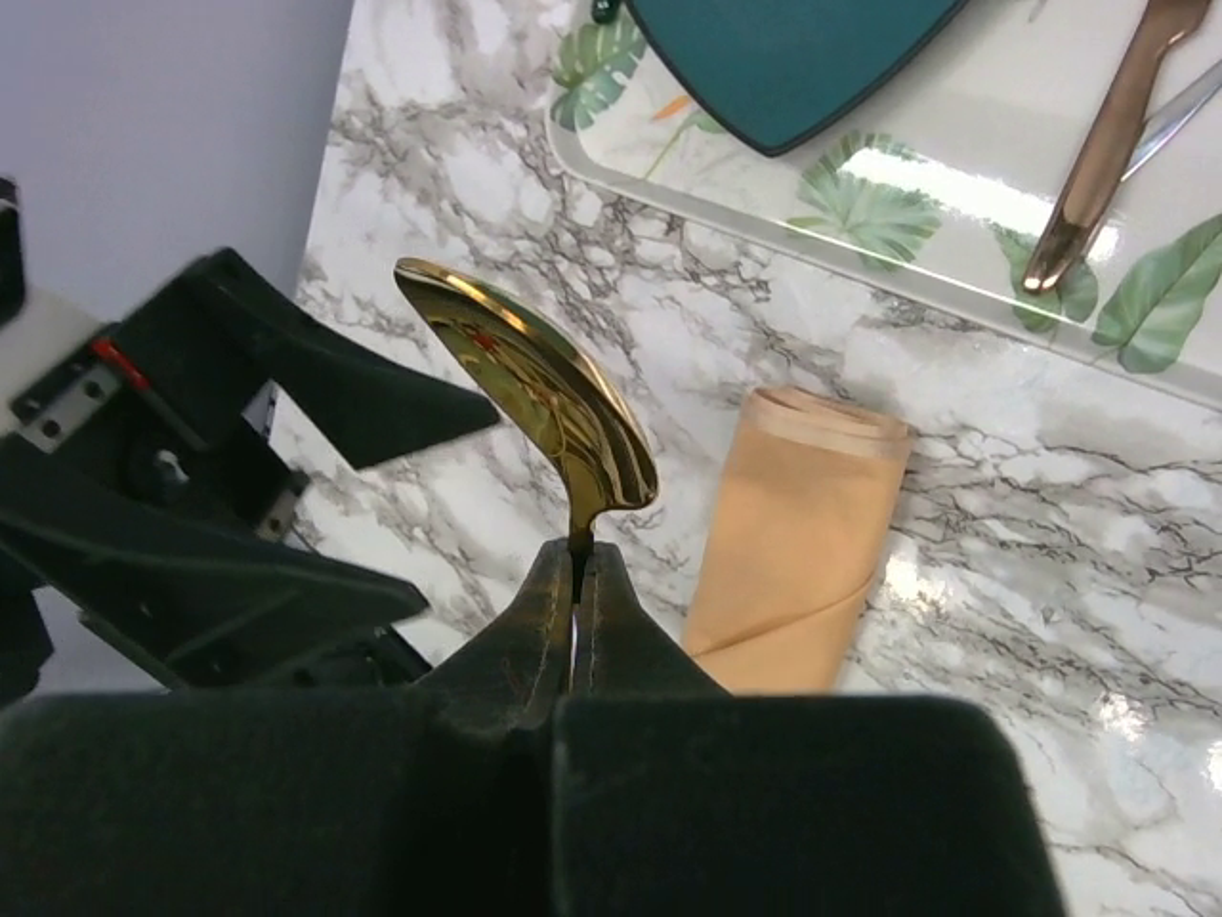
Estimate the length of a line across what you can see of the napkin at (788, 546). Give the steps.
Real span ≈ 8.0 cm
Edge pixels: (714, 525), (873, 571)
Apparent span = √((873 - 714)² + (571 - 525)²) = 166 px
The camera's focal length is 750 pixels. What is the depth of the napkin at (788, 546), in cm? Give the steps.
Depth = focal length · real span / apparent span = 750 · 8.0 / 166 = 36.1 cm
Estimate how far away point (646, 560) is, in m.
0.447
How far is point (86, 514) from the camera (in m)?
0.206
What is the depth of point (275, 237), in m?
0.668
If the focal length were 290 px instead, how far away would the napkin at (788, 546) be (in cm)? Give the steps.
Depth = focal length · real span / apparent span = 290 · 8.0 / 166 = 14.0 cm
